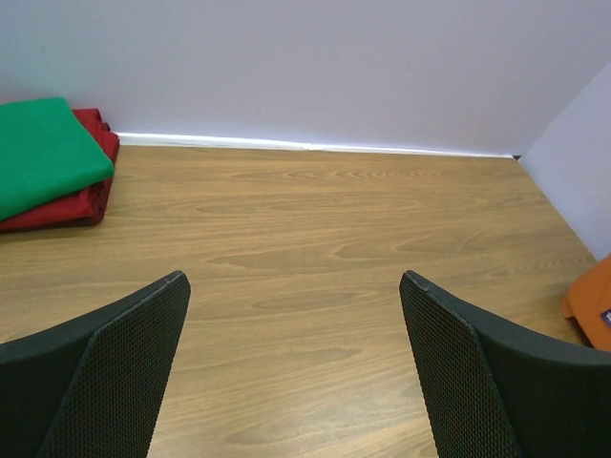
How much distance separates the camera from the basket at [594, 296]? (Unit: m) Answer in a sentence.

The depth of the basket at [594, 296] is 0.562 m.

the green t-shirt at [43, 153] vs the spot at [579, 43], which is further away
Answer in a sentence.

Comparing the green t-shirt at [43, 153] with the spot at [579, 43], the object at greater depth is the spot at [579, 43].

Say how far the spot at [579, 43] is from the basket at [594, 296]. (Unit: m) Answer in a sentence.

Measured in 3D, the distance from the spot at [579, 43] to the basket at [594, 296] is 0.468 m.

